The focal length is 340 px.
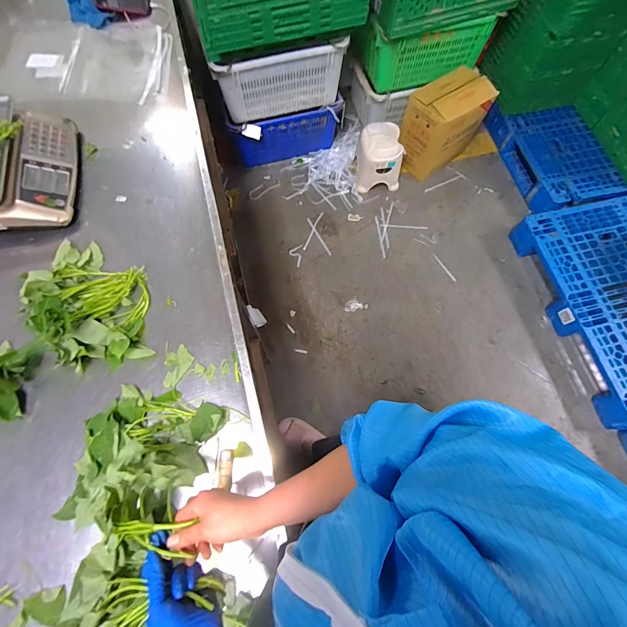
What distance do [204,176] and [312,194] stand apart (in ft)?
3.209

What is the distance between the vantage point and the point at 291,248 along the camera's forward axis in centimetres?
163.8

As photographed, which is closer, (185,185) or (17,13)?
(185,185)

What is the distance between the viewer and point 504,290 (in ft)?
5.108

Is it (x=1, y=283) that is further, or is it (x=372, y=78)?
(x=372, y=78)

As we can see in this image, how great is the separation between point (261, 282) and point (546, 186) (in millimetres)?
1417

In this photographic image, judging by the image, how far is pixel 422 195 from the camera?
1735mm

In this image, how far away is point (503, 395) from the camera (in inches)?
57.12

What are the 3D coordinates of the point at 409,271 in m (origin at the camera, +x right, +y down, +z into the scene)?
(0.457, -0.198, 1.594)

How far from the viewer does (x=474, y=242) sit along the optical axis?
1.673 m

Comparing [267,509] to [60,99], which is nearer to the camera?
[267,509]

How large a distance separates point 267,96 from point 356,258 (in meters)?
0.796

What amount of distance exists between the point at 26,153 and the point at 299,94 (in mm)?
1076

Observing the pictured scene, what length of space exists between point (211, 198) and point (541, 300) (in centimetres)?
152.0

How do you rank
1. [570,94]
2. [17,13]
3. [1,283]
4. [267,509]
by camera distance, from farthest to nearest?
1. [570,94]
2. [17,13]
3. [1,283]
4. [267,509]

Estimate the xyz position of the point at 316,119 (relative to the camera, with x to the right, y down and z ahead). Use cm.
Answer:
(1.3, -92.2, 159.3)

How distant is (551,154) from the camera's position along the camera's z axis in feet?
5.278

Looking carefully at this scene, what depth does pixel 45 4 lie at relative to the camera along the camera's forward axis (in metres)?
1.101

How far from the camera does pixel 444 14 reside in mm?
1278

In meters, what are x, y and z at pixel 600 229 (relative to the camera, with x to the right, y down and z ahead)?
(1.282, -0.375, 1.496)

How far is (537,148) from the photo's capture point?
64.50 inches

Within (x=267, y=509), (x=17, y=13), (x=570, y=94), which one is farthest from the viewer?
(x=570, y=94)

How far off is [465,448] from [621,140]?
198.6cm
